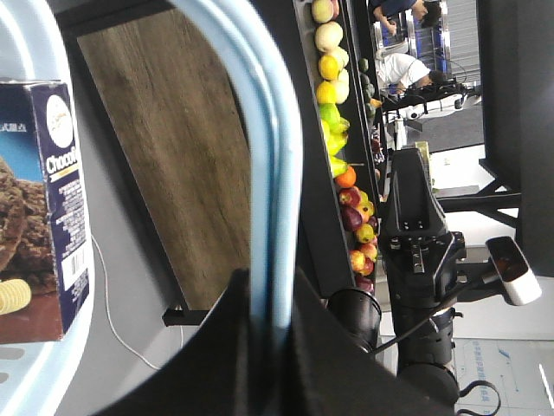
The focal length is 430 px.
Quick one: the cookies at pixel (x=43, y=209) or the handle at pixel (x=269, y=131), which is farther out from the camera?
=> The cookies.
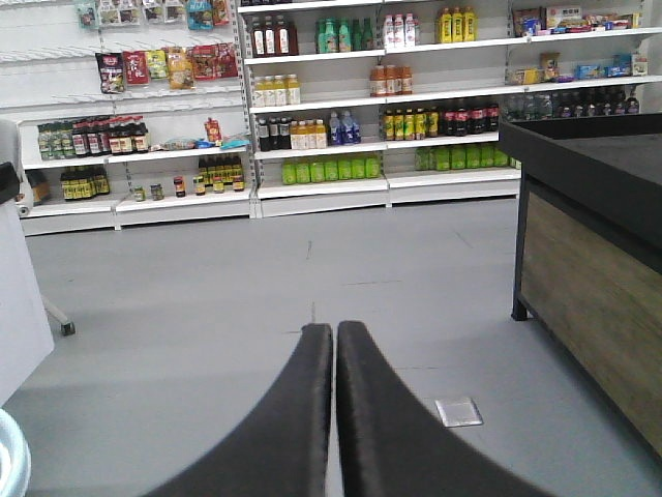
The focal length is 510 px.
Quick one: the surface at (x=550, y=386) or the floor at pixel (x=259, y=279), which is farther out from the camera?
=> The floor at pixel (x=259, y=279).
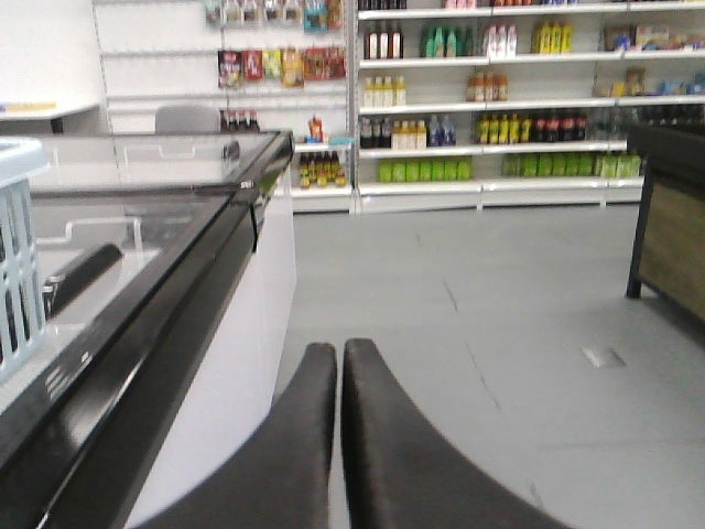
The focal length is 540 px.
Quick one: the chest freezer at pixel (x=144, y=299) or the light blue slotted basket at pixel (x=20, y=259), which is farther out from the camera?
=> The chest freezer.
